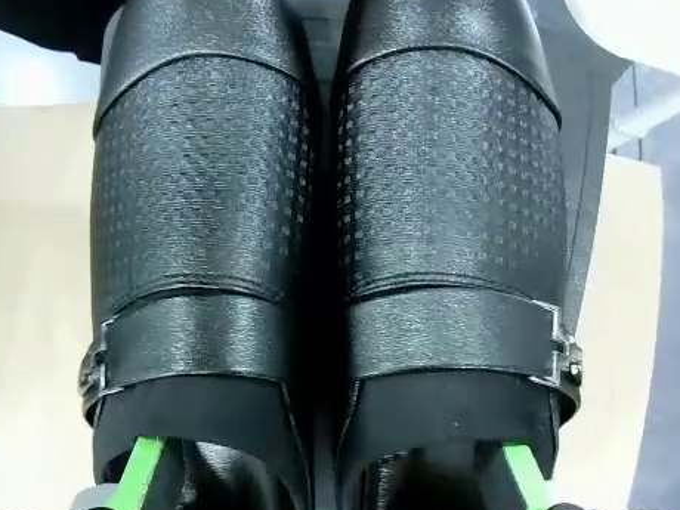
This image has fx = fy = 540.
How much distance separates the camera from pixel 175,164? 123 millimetres
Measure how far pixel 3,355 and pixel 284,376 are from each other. 277 millimetres
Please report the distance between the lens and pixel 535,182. 129 millimetres
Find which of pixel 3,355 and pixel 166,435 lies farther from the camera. pixel 3,355
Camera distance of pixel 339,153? 140 millimetres
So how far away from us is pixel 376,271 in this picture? 124 millimetres
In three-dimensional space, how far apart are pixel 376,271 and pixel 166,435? 61 millimetres
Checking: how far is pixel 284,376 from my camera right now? 120 millimetres
